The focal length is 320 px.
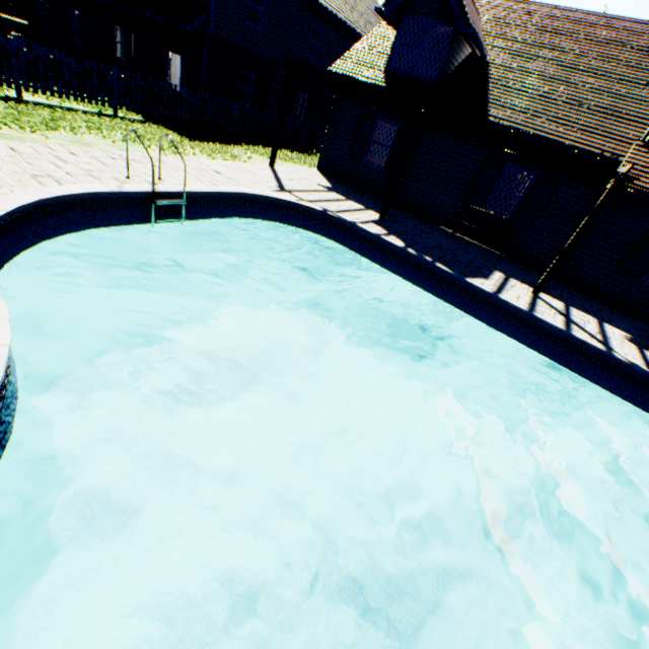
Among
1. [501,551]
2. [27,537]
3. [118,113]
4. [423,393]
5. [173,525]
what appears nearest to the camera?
[27,537]

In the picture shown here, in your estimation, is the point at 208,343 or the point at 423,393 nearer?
the point at 208,343

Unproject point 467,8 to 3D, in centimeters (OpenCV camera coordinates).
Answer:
(448, -986, 1012)

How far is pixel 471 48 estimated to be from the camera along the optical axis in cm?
1095

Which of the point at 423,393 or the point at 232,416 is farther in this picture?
the point at 423,393

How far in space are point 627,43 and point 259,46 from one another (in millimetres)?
16200

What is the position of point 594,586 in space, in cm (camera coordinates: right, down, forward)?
(390, 379, 469)

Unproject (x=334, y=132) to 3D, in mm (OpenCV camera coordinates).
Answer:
(398, -7944, 13414)

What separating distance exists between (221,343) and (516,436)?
6.47 metres

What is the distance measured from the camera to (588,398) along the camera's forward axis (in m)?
6.94

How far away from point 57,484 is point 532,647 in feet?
20.8

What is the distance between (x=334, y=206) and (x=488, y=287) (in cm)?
496

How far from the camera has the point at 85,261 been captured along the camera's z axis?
6.03m

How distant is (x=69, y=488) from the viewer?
4164 mm

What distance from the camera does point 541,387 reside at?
24.3ft

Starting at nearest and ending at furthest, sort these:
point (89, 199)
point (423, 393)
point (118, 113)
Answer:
point (89, 199) → point (423, 393) → point (118, 113)

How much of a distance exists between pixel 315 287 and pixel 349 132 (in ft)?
24.1

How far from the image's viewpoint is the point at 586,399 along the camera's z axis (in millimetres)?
6965

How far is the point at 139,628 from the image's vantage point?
3.36m

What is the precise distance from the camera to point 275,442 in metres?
5.58

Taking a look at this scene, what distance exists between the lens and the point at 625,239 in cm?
951

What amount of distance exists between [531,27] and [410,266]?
11508 mm

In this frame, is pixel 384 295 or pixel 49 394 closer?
pixel 49 394
